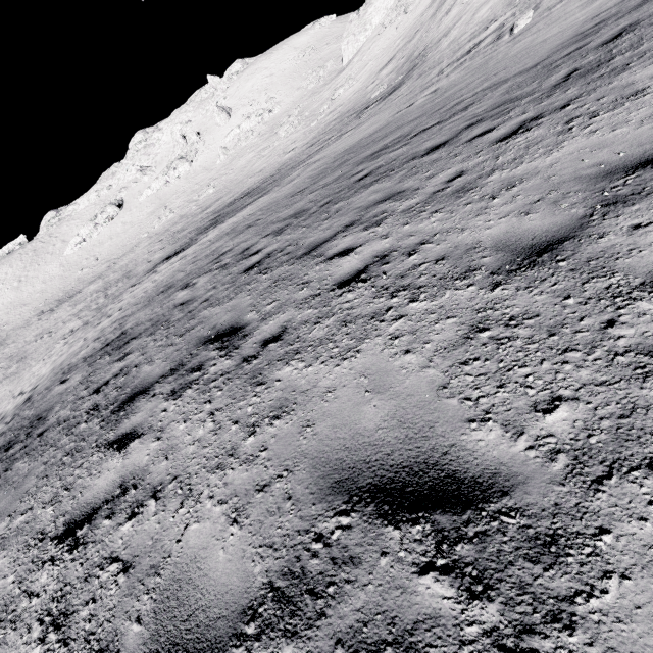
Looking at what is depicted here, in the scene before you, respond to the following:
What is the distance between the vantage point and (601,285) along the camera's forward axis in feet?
7.88

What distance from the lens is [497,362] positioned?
2.33 metres

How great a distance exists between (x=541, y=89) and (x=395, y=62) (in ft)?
97.5

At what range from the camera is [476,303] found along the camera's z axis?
291 centimetres

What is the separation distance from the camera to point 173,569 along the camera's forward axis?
7.64ft

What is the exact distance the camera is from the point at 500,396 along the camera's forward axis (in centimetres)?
212

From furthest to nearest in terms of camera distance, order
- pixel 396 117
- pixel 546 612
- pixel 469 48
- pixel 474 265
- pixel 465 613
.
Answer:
pixel 469 48
pixel 396 117
pixel 474 265
pixel 465 613
pixel 546 612

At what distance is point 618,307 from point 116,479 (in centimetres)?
486

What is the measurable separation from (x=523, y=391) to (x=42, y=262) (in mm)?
75870

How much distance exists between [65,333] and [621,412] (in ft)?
119

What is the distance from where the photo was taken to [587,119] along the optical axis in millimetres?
4676

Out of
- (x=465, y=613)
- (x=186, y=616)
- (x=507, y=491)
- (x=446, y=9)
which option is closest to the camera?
(x=465, y=613)

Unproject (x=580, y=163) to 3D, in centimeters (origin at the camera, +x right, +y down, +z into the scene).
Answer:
(302, -194, 389)

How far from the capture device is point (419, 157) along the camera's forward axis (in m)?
7.70

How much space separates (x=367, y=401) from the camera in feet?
8.71

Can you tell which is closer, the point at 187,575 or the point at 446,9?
the point at 187,575

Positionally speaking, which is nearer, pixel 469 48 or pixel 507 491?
pixel 507 491

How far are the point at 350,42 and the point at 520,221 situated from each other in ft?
168

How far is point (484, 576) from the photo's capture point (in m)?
1.49

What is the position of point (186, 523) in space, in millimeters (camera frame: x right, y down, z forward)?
(-1119, 1574, 2604)

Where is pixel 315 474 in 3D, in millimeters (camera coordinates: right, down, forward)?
(-77, 1072, 2357)

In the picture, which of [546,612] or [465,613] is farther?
[465,613]

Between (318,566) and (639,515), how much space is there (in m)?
1.56
